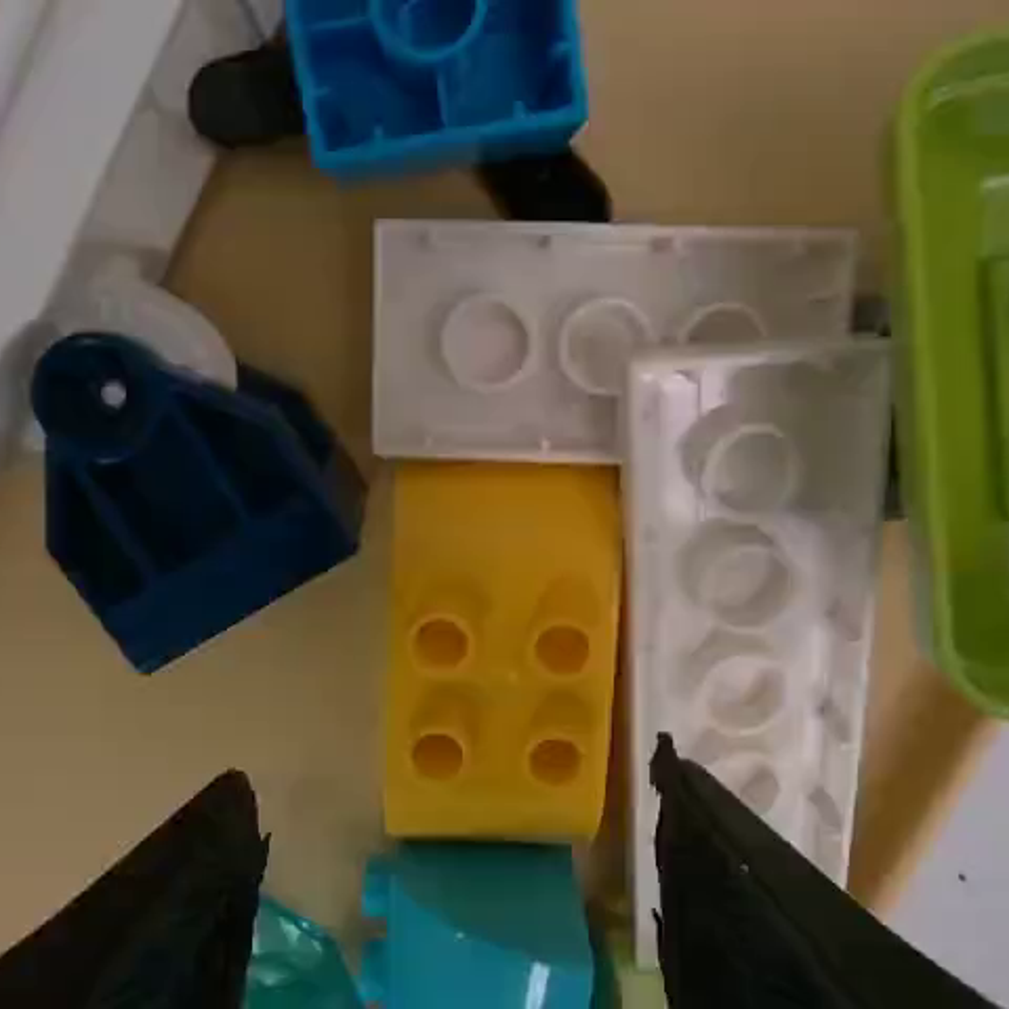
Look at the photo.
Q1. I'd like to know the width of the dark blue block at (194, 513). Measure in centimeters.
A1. Something like 3.2 centimeters.

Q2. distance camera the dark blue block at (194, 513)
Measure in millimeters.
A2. Somewhere near 98 millimeters.

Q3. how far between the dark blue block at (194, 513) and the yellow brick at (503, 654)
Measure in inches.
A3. My estimate is 1.8 inches.

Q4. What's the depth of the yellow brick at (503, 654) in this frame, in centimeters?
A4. 11.4 centimeters, roughly.

